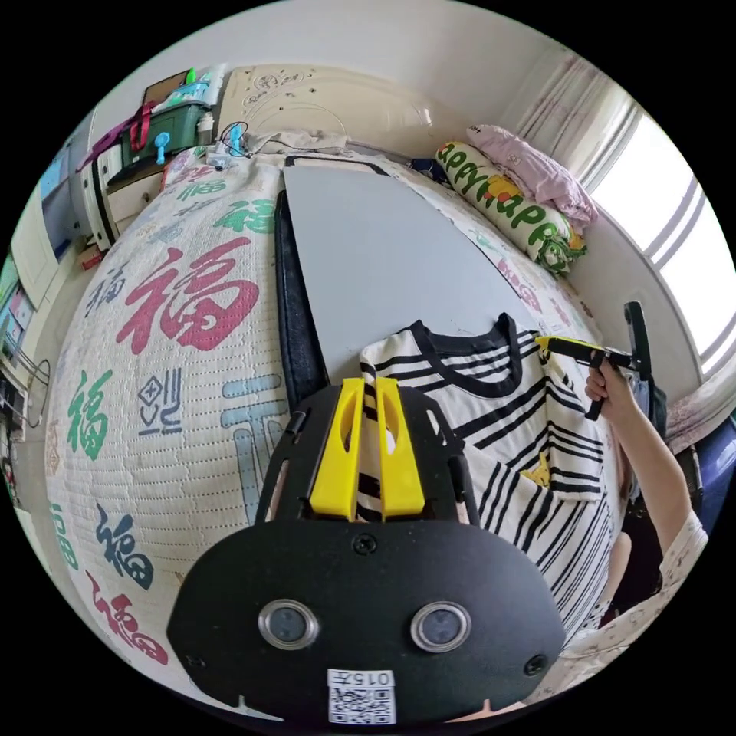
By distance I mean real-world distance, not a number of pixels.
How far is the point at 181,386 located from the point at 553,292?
138.6cm

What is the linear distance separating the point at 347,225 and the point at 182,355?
403 mm

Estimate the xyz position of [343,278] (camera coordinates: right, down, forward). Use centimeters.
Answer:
(-4.1, -14.9, 31.3)

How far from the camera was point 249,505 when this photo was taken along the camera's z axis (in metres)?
0.166

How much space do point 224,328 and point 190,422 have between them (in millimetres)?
128

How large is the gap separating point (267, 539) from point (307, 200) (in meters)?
0.632

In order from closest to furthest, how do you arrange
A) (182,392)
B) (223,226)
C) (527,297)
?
(182,392) → (223,226) → (527,297)

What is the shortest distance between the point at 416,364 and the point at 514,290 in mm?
508

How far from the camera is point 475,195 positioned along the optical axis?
3.315 feet

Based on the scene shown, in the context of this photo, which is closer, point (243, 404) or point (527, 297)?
point (243, 404)

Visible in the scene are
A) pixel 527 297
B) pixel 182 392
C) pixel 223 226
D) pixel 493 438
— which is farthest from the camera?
pixel 527 297

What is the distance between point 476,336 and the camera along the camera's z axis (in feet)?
1.129

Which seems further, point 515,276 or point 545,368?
point 515,276

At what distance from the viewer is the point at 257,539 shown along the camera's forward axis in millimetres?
44

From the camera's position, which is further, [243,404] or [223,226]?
[223,226]

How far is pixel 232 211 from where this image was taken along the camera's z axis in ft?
1.180

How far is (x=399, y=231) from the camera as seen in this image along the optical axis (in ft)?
1.479

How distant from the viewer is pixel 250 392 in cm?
21.7

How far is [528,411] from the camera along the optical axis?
301 mm

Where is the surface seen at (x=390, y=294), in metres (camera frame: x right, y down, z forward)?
(0.032, -0.128, 0.325)

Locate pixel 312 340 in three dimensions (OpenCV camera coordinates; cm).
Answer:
(-7.0, -4.2, 25.5)

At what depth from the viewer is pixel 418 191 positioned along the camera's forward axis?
77.9cm

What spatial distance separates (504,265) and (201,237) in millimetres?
906
